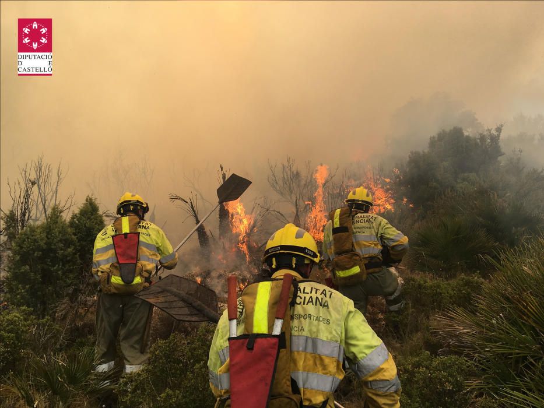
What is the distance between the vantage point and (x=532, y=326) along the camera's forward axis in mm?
2855

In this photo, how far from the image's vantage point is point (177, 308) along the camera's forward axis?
12.6ft

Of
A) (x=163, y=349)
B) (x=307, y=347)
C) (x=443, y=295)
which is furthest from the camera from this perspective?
(x=443, y=295)

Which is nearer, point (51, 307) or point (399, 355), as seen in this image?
point (399, 355)

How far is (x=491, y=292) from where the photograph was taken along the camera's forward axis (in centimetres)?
342

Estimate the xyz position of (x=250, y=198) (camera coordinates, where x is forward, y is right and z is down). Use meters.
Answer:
(19.56, -1.26, -0.32)

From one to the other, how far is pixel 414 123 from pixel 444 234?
19.8 metres

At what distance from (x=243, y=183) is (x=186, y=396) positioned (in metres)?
4.63

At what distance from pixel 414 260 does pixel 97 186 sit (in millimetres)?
32775

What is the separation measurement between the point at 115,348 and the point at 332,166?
19022 mm

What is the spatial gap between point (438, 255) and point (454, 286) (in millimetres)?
1994

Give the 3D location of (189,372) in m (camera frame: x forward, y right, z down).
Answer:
(3.24, -0.80, 1.62)

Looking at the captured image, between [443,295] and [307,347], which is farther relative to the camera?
[443,295]

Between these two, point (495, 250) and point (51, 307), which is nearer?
point (51, 307)

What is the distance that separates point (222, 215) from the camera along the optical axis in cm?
1241

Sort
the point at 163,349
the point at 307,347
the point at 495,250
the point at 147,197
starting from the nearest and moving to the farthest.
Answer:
the point at 307,347
the point at 163,349
the point at 495,250
the point at 147,197

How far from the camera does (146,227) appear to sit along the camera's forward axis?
4340 mm

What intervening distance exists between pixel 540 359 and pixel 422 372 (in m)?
0.91

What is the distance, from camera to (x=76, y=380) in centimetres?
337

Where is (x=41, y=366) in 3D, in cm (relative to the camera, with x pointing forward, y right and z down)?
(333, -228, 161)

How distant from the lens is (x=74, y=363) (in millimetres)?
3422

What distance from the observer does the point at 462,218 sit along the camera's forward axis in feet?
24.4

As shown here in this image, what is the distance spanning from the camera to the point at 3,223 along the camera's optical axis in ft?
19.6
